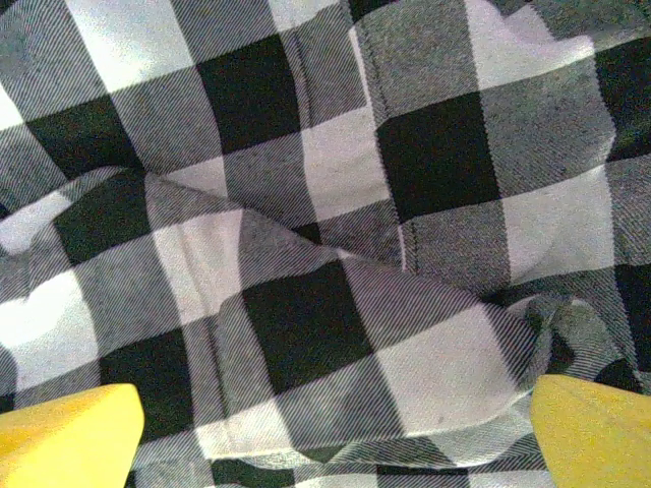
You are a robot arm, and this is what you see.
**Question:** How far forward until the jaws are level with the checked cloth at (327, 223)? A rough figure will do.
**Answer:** Approximately 93 millimetres.

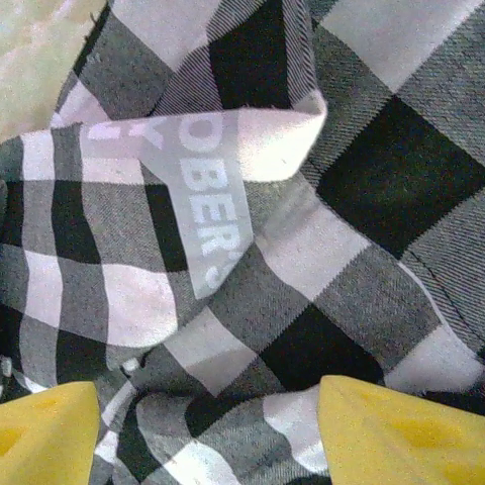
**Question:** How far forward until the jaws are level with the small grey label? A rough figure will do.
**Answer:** Approximately 62 millimetres.

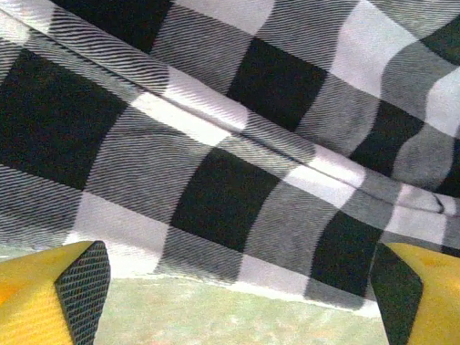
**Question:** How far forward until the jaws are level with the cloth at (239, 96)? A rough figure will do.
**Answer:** Approximately 78 millimetres.

